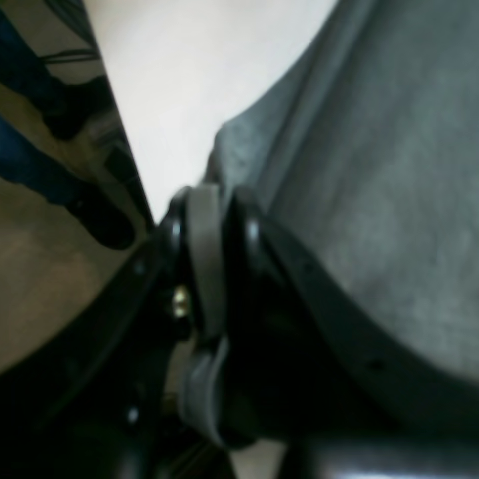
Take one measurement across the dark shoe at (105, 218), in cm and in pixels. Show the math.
Physical size ≈ 9.3 cm
Opposite edges: (90, 233), (117, 207)
Size in the image = √((117 - 90)² + (233 - 207)²) = 37 px
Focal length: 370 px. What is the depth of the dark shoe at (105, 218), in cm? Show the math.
Depth = focal length × physical size / size in the image = 370 × 9.3 / 37 = 93.0 cm
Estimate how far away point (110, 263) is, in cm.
96.4
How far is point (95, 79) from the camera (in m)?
1.043
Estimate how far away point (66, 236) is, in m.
1.010
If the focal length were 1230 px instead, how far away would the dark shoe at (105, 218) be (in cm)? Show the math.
Depth = focal length × physical size / size in the image = 1230 × 9.3 / 37 = 309.2 cm
